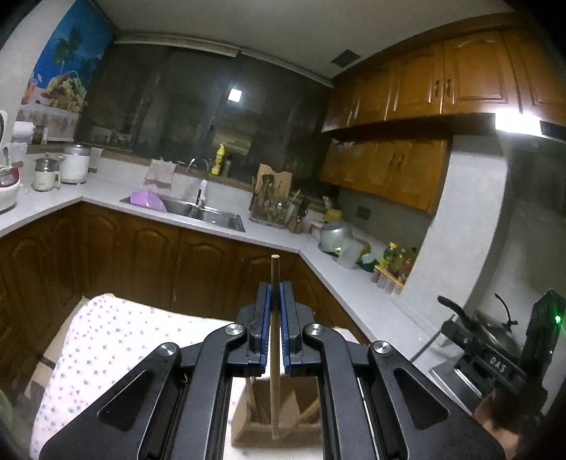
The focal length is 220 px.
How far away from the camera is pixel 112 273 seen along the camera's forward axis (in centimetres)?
111.0

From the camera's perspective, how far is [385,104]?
99.1 cm

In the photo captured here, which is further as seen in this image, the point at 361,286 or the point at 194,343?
the point at 361,286

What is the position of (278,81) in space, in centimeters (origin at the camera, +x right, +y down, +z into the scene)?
(5.6, -137.6, 164.1)

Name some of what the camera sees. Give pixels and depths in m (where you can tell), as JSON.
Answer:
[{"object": "wooden holder", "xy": [283, 425]}, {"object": "dotted tabletop", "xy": [106, 340], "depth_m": 0.329}, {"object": "wooden chopstick", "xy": [274, 340]}]

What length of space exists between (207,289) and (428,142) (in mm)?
1499

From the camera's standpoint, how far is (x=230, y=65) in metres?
1.51

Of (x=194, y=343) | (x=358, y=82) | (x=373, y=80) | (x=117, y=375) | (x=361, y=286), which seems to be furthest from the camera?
(x=358, y=82)

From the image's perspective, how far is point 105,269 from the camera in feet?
3.58

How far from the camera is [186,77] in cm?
146.1

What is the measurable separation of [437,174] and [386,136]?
1.627ft

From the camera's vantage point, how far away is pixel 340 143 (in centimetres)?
165.1

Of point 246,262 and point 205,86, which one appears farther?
point 205,86

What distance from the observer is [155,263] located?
3.811ft

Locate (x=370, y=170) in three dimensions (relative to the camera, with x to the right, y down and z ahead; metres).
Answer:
(0.618, -0.391, 1.234)

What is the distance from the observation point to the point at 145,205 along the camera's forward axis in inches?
46.06

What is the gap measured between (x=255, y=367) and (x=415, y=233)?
1372mm

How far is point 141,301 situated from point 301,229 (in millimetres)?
1347
